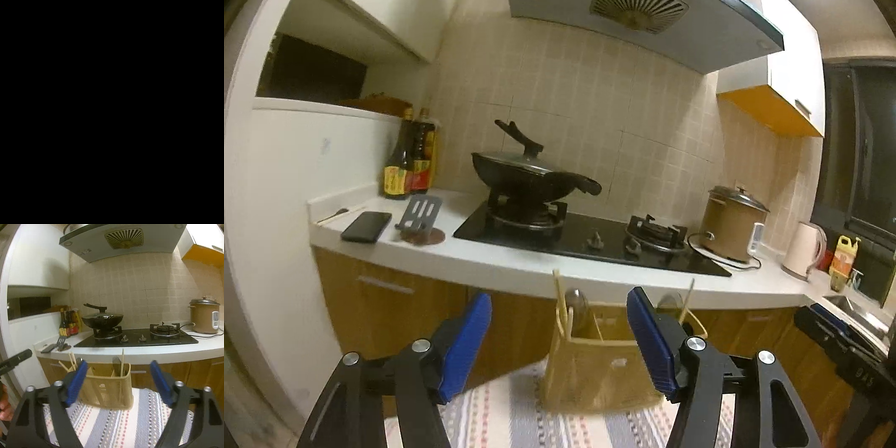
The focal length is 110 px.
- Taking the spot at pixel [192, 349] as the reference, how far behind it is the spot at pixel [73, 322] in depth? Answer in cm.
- About 60.8 centimeters further away.
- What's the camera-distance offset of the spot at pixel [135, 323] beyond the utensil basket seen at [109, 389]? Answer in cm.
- 73.1 centimeters behind.
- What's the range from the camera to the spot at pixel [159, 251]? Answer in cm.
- 72.2 centimeters.
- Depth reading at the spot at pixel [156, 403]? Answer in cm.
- 27.5 centimeters, roughly.
